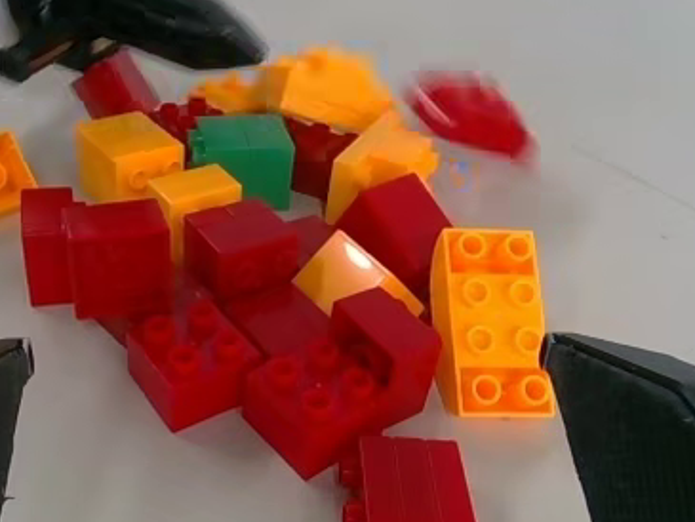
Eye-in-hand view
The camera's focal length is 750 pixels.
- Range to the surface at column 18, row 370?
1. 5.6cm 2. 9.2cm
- 2. 9.2cm
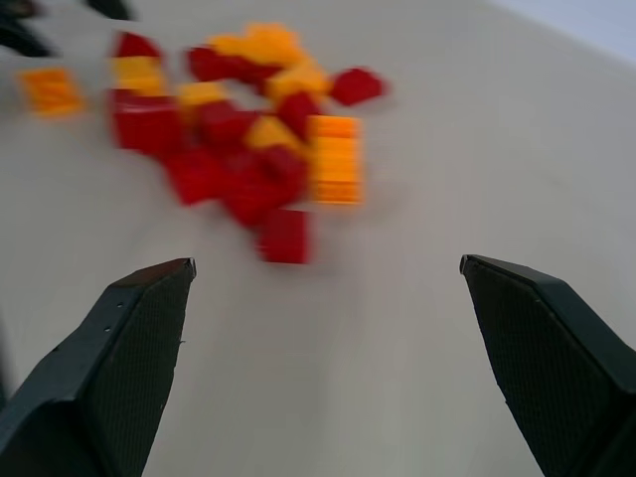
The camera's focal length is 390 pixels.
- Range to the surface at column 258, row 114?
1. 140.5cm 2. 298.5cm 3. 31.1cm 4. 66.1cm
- 3. 31.1cm
